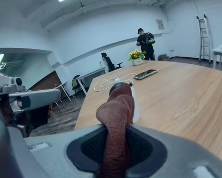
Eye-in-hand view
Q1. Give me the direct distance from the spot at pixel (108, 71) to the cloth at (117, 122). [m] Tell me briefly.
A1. Roughly 2.62 m.

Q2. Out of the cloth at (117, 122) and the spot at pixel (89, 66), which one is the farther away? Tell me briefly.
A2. Probably the spot at pixel (89, 66).

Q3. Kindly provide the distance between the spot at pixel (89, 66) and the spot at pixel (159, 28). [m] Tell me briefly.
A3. Looks like 3.81 m.

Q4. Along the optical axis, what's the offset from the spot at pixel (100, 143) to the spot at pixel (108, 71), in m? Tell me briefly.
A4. by 2.55 m

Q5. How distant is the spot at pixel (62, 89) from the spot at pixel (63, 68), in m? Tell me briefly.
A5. Roughly 0.91 m in a straight line.

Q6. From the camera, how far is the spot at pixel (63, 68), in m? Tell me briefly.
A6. About 2.65 m from the camera.

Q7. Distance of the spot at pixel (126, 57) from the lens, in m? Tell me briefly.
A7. Around 2.82 m.

